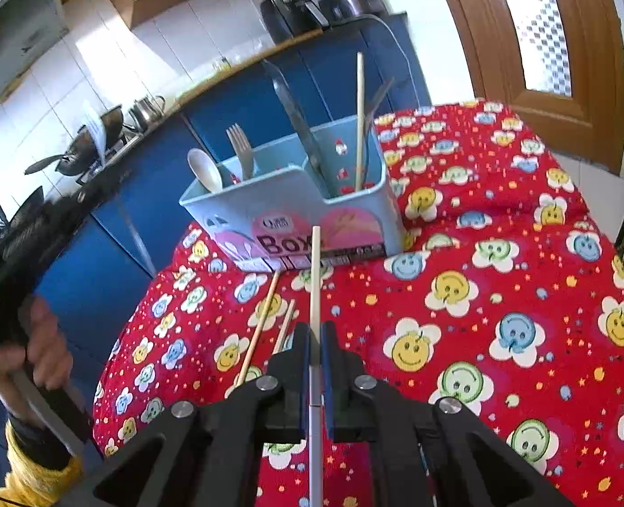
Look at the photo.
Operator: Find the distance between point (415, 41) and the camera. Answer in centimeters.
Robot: It's 106.9 centimeters away.
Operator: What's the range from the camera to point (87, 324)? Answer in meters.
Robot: Roughly 0.632 meters.
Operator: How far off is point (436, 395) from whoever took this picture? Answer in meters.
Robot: 0.135 meters or so.
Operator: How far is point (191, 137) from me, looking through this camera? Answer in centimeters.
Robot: Around 68.9 centimeters.
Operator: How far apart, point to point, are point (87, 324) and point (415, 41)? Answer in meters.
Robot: About 1.904 meters apart.
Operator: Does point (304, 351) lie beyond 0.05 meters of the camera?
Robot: Yep
